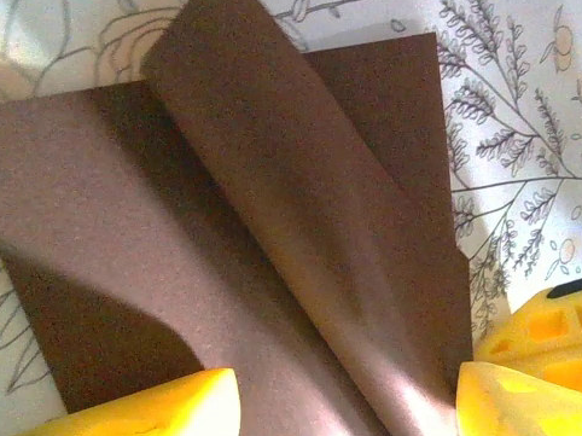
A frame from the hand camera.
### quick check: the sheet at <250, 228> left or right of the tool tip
Looks like left.

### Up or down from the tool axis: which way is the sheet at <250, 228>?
It's up in the gripper's frame.

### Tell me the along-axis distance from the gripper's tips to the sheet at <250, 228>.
Roughly 1.3 centimetres ahead of the tips.

